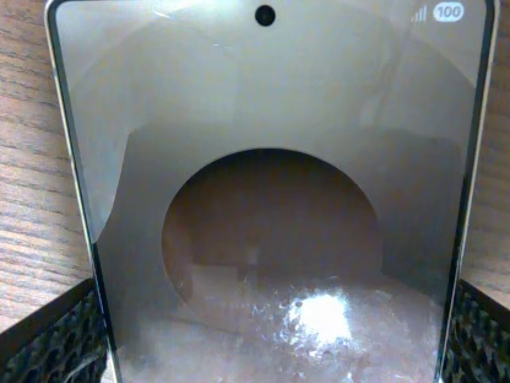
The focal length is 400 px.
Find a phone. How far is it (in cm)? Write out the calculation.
Location: (274, 101)
Edge pixels: (76, 185), (472, 180)
Apparent size = √((472 - 76)² + (185 - 180)²) = 396 px
Real size ≈ 8.4 cm
Distance from the camera = focal length · real size / apparent size = 400 · 8.4 / 396 = 8.5 cm
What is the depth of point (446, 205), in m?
0.084
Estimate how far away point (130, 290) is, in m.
0.092
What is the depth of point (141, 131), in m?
0.080
